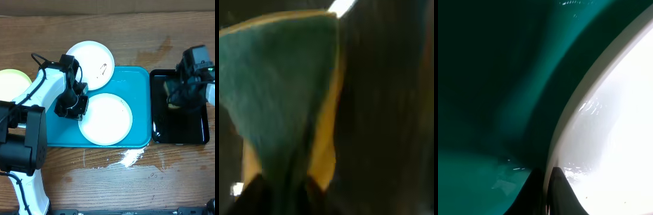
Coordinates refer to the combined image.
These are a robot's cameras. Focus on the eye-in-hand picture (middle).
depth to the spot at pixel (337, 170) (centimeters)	16
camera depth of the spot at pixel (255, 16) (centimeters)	14
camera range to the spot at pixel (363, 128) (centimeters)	16
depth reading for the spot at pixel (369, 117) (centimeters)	16
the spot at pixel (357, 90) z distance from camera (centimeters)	15
